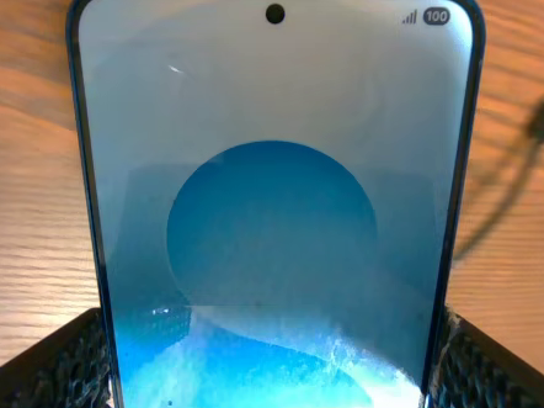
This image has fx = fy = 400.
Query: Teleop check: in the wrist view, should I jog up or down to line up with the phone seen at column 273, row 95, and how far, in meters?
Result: up: 0.056 meters
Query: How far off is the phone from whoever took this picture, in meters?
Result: 0.073 meters
